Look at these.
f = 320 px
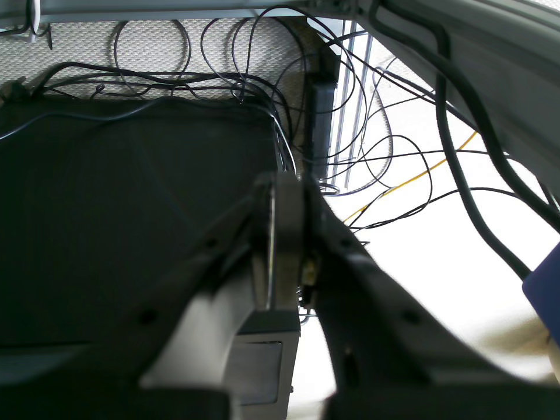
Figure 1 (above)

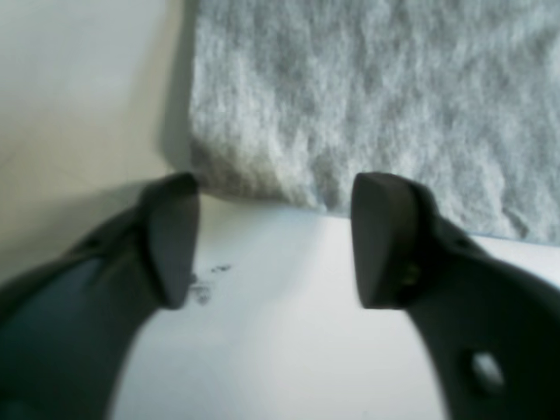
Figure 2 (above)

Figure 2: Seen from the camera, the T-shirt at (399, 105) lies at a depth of fifteen centimetres.
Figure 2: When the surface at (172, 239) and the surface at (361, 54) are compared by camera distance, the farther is the surface at (361, 54).
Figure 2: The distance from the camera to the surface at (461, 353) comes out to seven centimetres.
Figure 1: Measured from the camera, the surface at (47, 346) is twenty-four centimetres away.
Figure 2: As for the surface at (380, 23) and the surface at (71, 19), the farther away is the surface at (380, 23).
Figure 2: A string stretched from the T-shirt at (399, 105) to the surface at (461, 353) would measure eleven centimetres.
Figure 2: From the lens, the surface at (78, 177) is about eleven centimetres away.
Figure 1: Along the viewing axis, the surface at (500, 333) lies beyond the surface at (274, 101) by forty-five centimetres.
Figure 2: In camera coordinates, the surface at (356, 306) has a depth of fourteen centimetres.
